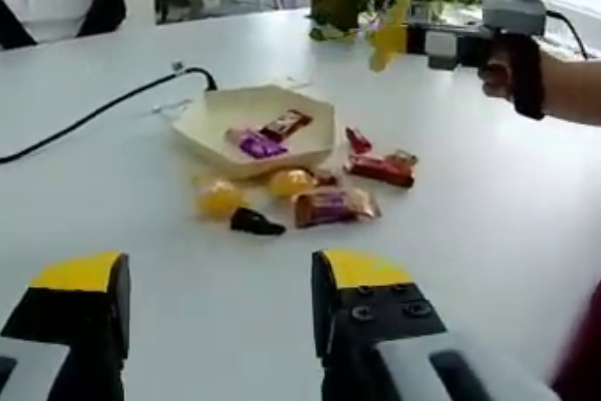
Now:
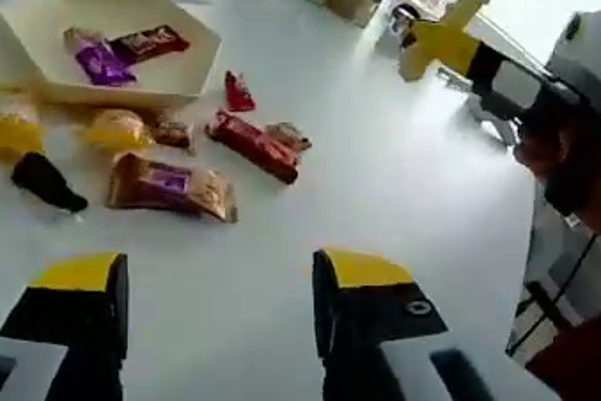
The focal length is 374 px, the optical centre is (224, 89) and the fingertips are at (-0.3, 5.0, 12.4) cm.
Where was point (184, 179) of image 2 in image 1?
[342, 198]
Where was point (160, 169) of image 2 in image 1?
[324, 196]
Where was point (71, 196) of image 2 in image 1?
[274, 226]
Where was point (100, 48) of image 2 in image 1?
[255, 136]
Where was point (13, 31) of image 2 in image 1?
[194, 139]
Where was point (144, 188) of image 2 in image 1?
[318, 210]
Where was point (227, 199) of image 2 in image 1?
[372, 203]
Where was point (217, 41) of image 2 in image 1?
[331, 108]
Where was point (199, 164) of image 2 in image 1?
[348, 187]
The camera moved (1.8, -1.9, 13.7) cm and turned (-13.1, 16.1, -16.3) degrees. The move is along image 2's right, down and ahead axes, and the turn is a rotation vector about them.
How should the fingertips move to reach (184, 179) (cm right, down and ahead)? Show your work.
Match in image 1: (342, 198)
Lens distortion: too large to triangulate
Depth by eye ≈ 22.9 cm
Right of the camera ≈ -2.5 cm
Down from the camera ≈ 5.7 cm
Offset = (right, down, depth) - fingertips = (-2.5, 5.7, 22.9) - (-0.3, 5.0, 12.4) = (-2.2, 0.7, 10.5) cm
Between the fingers? no
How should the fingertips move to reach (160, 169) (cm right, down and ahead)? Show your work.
Match in image 1: (324, 196)
Lens distortion: too large to triangulate
Depth by eye ≈ 22.7 cm
Right of the camera ≈ -4.0 cm
Down from the camera ≈ 5.0 cm
Offset = (right, down, depth) - fingertips = (-4.0, 5.0, 22.7) - (-0.3, 5.0, 12.4) = (-3.7, 0.0, 10.3) cm
Between the fingers? no
